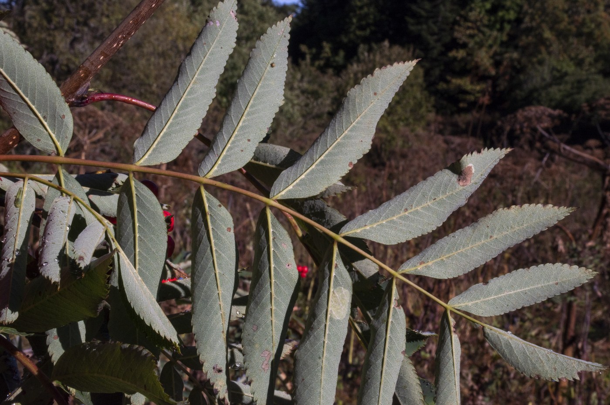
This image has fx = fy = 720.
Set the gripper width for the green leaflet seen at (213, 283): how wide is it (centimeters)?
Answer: 1.2 cm
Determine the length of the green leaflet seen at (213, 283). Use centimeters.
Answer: 5.9 cm
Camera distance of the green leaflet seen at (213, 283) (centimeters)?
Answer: 20.2 cm
